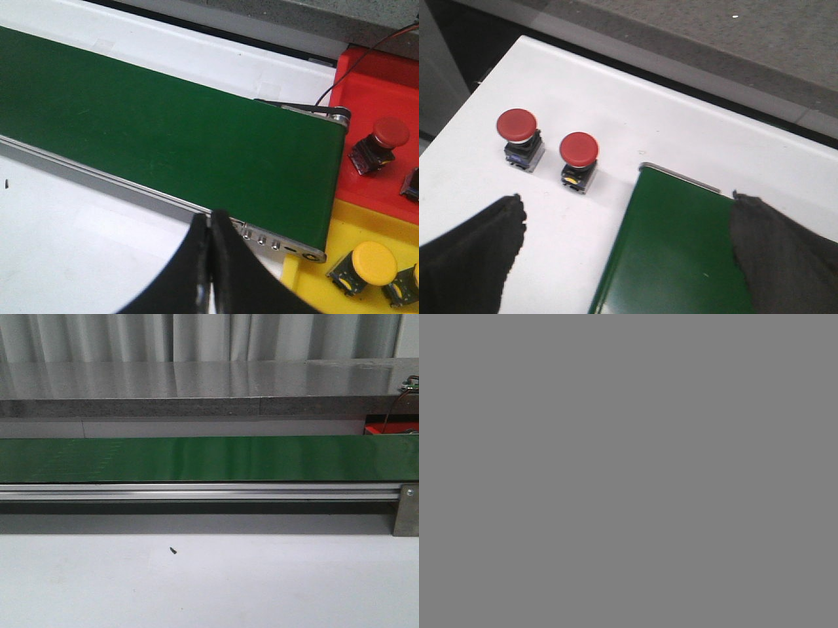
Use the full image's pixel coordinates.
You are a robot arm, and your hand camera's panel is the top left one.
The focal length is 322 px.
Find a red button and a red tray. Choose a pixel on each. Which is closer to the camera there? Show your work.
Red button: pixel (382, 141), depth ≈ 35.3 cm
Red tray: pixel (373, 78), depth ≈ 49.3 cm
Comparison: 35.3 < 49.3
Answer: red button
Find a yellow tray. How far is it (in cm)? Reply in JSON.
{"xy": [347, 226], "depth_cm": 37.7}
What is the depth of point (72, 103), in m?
0.379
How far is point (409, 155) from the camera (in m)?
0.426
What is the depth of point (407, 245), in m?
0.366
